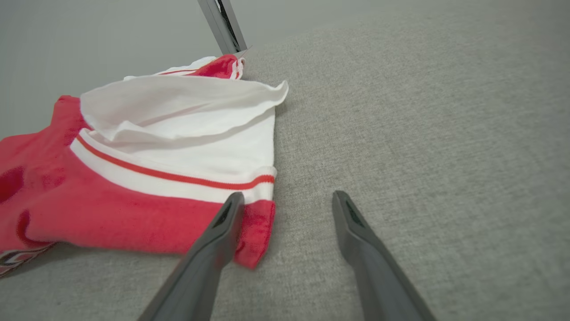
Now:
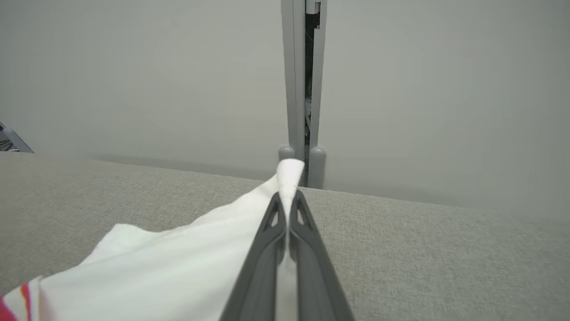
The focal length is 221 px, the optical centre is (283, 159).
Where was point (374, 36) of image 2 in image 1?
out of view
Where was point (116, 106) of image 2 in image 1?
[93, 84]
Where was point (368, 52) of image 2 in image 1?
out of view
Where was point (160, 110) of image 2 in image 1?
[128, 69]
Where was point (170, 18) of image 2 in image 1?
out of view
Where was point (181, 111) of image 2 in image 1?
[144, 61]
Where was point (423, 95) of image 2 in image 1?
out of view
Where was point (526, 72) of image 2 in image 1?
out of view
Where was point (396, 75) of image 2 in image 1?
out of view
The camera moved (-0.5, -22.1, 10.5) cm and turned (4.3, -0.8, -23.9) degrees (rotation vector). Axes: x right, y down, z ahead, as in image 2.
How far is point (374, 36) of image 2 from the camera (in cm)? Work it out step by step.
Same point in image 1: out of view, so can't triangulate
Depth ≈ 31.7 cm
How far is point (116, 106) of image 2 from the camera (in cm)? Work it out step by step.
Same point in image 1: (93, 84)
Lens distortion: too large to triangulate
Depth ≈ 48.2 cm
